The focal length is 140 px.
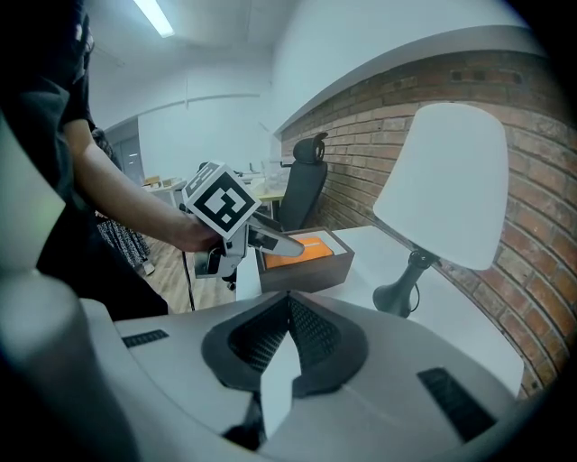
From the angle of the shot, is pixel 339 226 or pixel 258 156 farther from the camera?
pixel 258 156

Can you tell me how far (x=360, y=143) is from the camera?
0.60 m

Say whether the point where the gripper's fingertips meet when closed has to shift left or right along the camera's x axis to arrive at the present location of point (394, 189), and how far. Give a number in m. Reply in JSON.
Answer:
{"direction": "right", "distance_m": 0.155}

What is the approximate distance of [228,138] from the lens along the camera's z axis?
2.00 metres

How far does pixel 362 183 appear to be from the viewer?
0.64m

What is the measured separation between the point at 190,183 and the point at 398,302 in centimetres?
42.3

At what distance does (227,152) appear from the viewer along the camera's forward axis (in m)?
2.12

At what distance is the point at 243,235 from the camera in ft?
0.59

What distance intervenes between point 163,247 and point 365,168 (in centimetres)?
254.2

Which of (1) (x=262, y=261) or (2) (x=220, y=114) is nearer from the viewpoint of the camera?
(1) (x=262, y=261)

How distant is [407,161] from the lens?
0.460 feet

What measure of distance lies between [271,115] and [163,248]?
266.7cm

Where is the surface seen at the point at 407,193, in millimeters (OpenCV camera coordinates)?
(147, -43, 137)

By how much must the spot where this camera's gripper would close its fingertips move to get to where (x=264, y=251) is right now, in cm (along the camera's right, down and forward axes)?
(-3.4, -1.5, 11.2)

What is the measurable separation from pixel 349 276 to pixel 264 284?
9.06 inches

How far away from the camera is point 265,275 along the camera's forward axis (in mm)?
225

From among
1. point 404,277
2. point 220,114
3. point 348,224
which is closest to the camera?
point 404,277

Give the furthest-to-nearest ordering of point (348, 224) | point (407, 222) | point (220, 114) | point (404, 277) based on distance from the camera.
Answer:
point (220, 114), point (348, 224), point (404, 277), point (407, 222)

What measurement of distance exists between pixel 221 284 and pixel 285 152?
1995mm

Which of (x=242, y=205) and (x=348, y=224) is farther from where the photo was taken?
(x=348, y=224)

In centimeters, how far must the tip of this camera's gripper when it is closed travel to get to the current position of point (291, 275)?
14.4

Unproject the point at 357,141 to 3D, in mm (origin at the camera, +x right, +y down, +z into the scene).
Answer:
(361, -463, 615)

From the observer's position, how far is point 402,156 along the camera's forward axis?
15.4 centimetres

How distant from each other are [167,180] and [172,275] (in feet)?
5.31

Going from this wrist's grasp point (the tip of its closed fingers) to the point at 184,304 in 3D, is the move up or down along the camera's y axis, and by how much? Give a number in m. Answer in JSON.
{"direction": "down", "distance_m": 0.617}

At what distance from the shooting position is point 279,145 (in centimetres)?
215.6

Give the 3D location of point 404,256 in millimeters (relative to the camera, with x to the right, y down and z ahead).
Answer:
(404, 101, 395)
